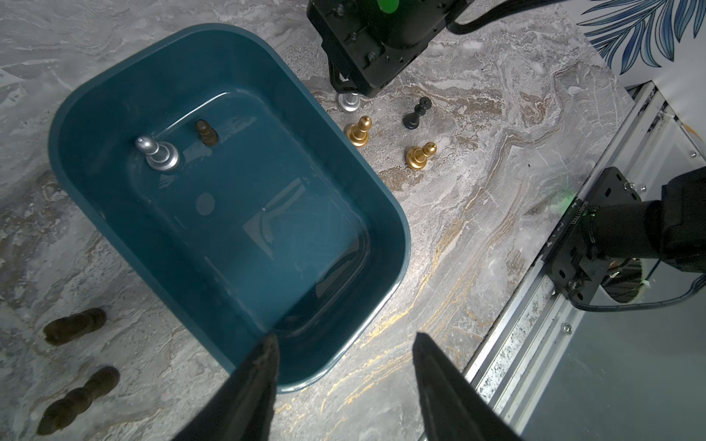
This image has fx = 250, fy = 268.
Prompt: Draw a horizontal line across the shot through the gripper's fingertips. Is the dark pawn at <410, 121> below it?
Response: No.

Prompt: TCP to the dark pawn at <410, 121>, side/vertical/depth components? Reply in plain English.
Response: 0.071 m right, 0.044 m up and 0.229 m forward in the hand's frame.

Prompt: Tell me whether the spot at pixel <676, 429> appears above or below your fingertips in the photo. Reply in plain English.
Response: The spot at pixel <676, 429> appears below the fingertips in the photo.

